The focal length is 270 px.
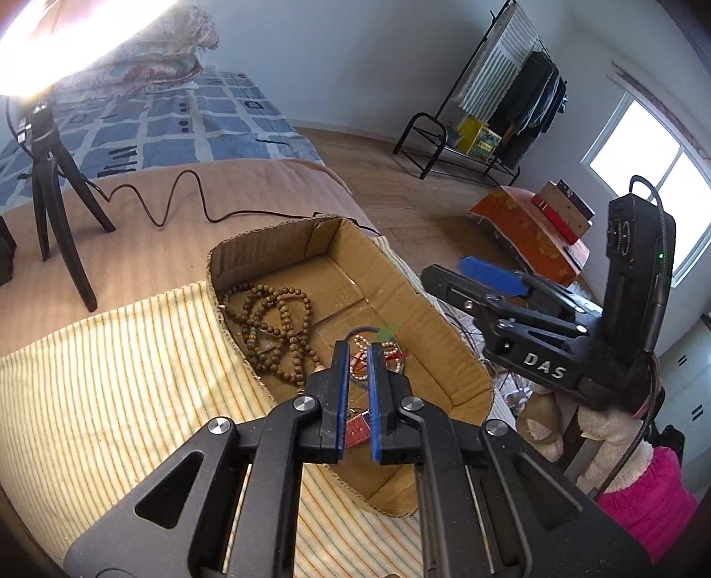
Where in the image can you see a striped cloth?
[111,378]

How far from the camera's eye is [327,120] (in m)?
1.564

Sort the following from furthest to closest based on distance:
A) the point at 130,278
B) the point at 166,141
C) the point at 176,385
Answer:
the point at 166,141 → the point at 130,278 → the point at 176,385

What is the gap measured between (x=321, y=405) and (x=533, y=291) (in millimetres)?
175

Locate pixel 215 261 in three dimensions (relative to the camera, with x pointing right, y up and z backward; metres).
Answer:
(-0.122, 0.016, -0.215)

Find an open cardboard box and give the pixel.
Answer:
(267, 231)

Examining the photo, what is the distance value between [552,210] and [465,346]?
5.462 ft

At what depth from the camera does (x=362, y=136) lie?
5.825 ft

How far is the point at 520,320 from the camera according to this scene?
12.0 cm

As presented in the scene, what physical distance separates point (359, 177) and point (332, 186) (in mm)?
889

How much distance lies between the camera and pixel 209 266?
0.637 feet

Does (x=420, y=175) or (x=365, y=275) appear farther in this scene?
(x=420, y=175)

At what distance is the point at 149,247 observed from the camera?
0.817 ft

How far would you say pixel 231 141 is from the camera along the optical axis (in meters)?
0.482

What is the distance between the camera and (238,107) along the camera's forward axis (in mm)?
643

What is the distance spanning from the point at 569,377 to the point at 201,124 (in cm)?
74.3

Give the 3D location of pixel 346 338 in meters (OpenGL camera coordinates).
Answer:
(-0.010, -0.059, -0.275)

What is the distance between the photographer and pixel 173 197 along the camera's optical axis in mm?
309

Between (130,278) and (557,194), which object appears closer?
(130,278)
